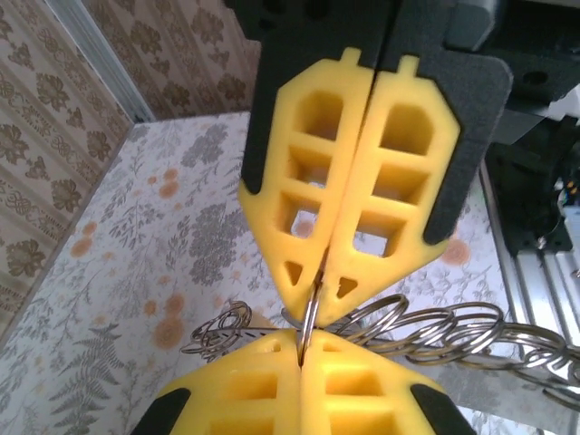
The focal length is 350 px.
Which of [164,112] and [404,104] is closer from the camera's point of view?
[404,104]

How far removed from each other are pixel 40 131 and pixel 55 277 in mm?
270

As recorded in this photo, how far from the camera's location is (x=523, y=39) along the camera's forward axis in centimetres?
9.1

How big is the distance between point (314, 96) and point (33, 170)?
72.1 centimetres

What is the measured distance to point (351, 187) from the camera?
81 mm

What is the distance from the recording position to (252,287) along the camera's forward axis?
50.1 centimetres

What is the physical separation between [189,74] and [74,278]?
0.48 metres

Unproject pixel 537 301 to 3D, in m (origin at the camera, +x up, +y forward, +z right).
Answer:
(-0.097, 0.407, 0.285)

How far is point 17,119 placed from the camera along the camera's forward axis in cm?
60.0

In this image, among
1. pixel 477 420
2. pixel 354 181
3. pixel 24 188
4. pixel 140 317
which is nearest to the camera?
pixel 354 181

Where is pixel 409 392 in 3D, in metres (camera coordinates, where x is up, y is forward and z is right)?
(-0.031, 0.061, 0.020)

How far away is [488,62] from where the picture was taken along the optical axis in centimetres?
7.0

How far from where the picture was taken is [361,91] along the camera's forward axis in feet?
0.25

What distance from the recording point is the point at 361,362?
7.2cm

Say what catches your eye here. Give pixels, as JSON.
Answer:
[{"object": "keyring", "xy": [426, 323]}]

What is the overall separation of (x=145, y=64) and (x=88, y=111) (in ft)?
0.52

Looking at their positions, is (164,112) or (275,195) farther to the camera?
(164,112)

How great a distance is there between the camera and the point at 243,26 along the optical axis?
111 mm
